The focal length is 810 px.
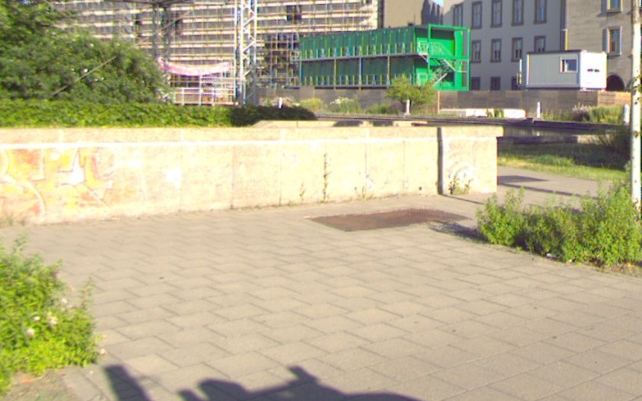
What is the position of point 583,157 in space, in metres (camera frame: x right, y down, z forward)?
(5.79, -0.89, 17.38)

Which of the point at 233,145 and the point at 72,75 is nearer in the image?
the point at 233,145

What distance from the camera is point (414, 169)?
1116 cm

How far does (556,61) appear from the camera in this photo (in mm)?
61395

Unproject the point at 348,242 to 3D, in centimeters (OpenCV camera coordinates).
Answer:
(27, 37, 776)

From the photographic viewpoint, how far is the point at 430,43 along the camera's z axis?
73.0 m

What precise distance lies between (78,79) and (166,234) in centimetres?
869

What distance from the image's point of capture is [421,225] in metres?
8.74

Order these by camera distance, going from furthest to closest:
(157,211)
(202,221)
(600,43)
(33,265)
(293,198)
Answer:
(600,43) → (293,198) → (157,211) → (202,221) → (33,265)

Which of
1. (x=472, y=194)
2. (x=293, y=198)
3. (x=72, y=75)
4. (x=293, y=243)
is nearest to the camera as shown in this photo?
(x=293, y=243)

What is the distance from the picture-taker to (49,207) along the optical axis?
8.95 meters

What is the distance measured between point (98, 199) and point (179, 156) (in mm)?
929

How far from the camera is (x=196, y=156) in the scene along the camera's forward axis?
31.6 ft

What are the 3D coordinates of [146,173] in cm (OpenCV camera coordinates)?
(-182, -31, 938)

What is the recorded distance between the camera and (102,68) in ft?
53.4

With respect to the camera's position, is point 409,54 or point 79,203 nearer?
point 79,203

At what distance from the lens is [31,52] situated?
16.3 meters

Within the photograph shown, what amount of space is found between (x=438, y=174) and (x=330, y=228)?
335cm

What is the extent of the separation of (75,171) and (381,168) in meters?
3.75

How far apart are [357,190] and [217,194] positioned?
188 cm

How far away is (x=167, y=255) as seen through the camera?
7.23m

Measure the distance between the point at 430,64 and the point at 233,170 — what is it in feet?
215

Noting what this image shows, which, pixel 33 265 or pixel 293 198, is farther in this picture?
pixel 293 198
